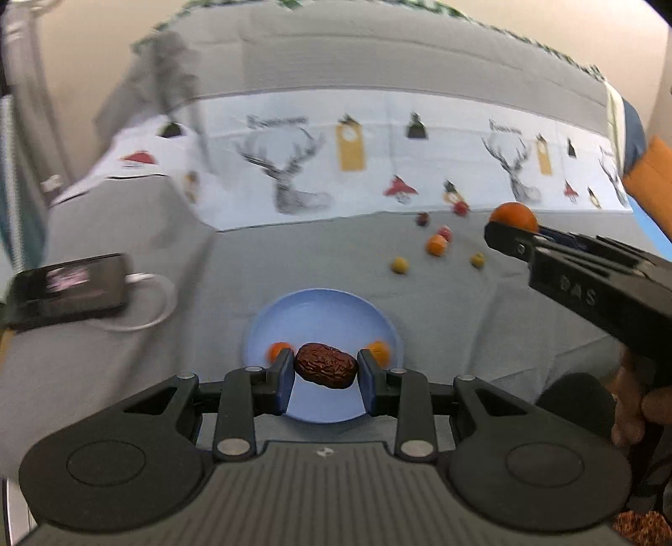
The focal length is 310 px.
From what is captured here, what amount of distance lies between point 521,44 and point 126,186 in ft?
3.55

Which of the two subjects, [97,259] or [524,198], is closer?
[97,259]

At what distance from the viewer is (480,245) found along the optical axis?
0.59 m

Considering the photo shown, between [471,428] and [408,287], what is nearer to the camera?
[471,428]

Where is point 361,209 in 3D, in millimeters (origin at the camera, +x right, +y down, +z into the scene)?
(72, -151, 649)

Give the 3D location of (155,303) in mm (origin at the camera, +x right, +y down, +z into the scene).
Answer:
(-179, 24, 289)

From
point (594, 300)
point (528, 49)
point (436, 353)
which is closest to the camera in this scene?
point (594, 300)

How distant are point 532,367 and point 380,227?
38.6 cm

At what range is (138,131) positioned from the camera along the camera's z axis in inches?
20.70

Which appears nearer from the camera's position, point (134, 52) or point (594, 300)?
point (594, 300)

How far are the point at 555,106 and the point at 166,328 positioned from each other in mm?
1169

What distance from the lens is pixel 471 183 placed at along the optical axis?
715 millimetres

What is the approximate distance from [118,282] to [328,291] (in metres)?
0.29

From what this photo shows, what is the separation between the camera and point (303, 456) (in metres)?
0.06

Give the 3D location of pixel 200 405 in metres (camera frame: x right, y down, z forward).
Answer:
(-0.041, 0.040, 0.088)

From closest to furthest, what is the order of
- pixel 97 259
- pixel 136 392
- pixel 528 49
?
pixel 136 392 < pixel 97 259 < pixel 528 49

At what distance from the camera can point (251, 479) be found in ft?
0.16

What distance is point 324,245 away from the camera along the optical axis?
56.9 cm

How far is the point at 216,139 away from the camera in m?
0.59

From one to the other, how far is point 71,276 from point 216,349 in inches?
8.48

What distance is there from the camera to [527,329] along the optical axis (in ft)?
1.46

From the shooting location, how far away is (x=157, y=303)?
0.951 feet

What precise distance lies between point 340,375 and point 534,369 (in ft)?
1.38
